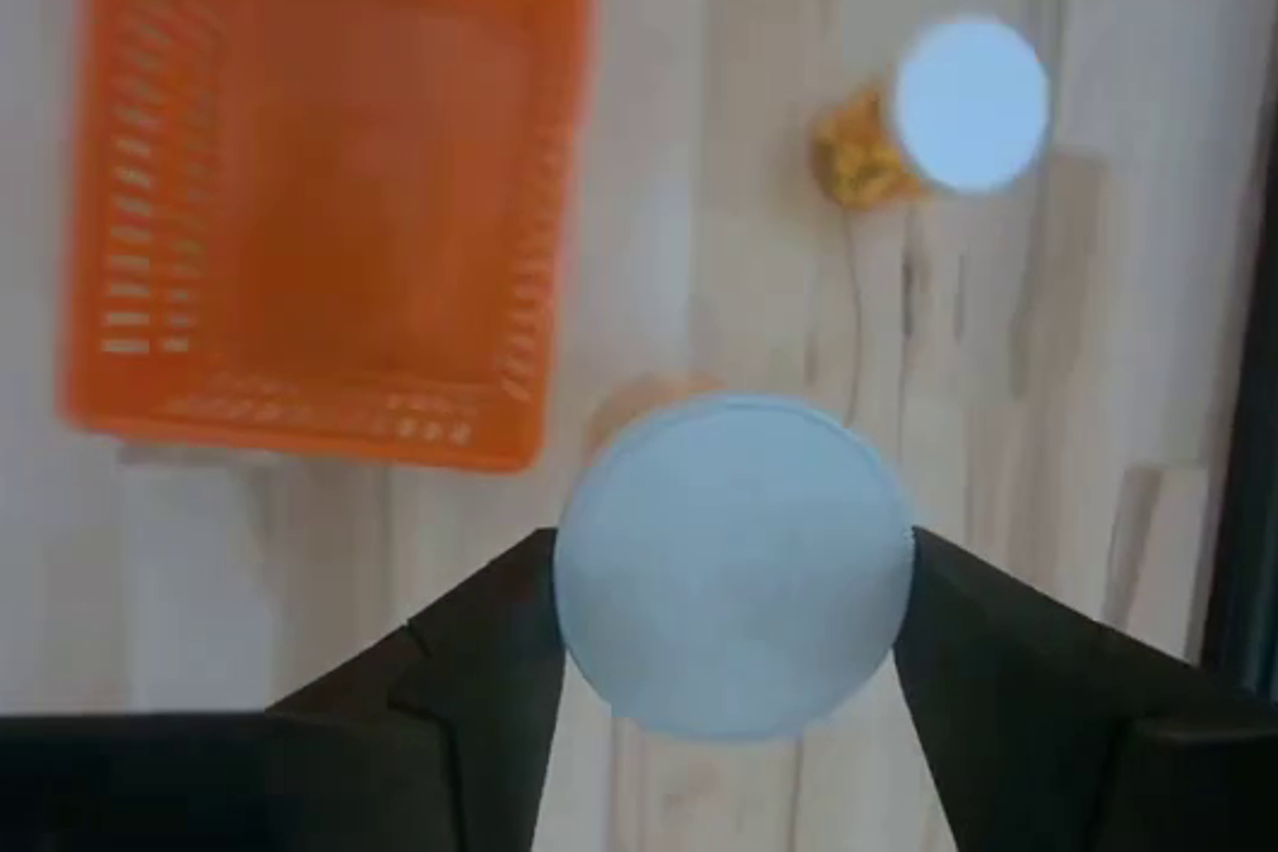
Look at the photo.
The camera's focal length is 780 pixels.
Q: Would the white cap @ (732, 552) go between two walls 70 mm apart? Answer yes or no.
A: yes
